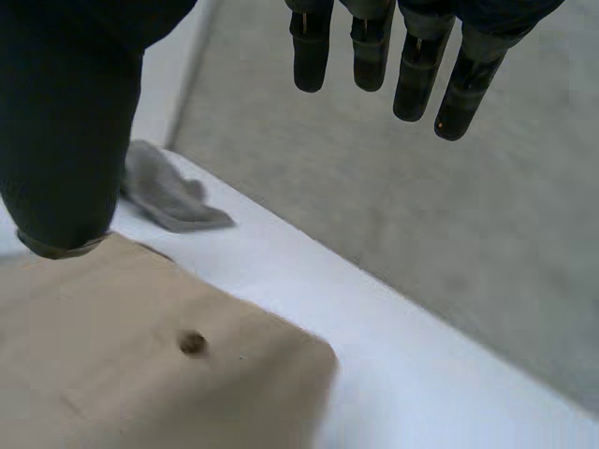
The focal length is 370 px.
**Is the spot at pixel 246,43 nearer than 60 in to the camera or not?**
Yes

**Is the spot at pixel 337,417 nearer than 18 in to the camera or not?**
Yes

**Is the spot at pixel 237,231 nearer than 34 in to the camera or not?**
Yes

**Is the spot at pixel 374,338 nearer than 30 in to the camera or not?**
Yes

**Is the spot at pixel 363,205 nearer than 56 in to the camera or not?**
Yes

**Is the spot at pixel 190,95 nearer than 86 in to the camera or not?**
Yes

